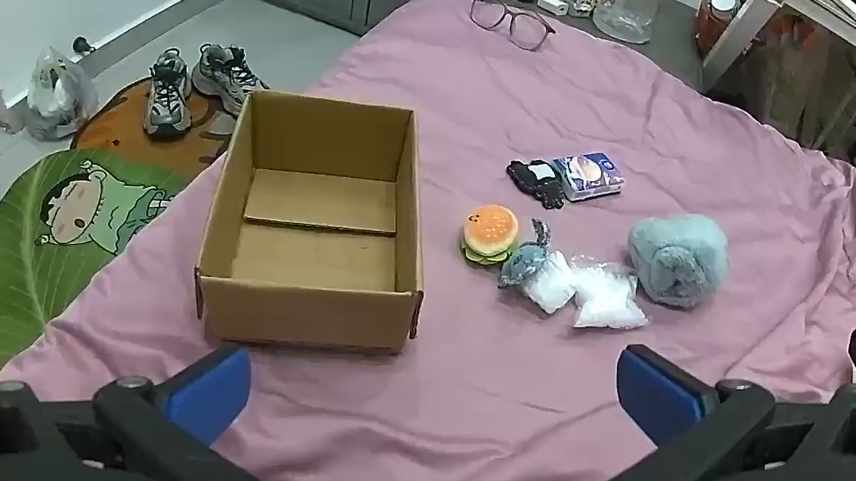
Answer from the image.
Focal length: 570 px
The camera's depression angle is 50 degrees.
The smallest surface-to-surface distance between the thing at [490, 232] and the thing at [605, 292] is 56 mm.
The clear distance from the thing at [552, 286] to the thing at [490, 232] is 30 mm.
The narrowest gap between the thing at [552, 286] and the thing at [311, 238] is 101 mm.
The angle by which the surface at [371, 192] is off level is 3 degrees.
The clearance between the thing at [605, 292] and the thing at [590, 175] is 88 mm.
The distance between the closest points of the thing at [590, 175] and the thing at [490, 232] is 102 mm.
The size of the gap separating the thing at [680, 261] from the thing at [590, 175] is 95 mm.
